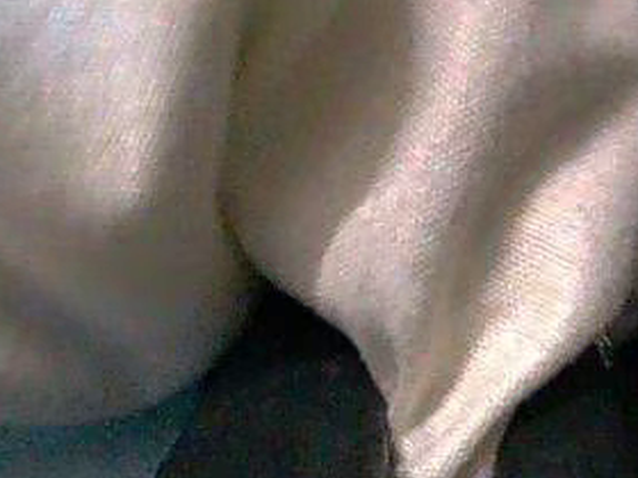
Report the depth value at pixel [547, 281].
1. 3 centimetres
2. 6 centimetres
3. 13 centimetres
2. 6 centimetres
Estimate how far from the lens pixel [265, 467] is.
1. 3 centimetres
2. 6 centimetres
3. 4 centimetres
2. 6 centimetres
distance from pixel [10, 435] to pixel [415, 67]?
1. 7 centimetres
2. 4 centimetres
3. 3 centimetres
2. 4 centimetres
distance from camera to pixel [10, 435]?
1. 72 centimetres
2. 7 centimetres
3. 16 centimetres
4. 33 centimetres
2. 7 centimetres
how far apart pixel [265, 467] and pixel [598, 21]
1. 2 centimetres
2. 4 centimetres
2. 4 centimetres
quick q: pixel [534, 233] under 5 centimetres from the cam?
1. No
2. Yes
1. No
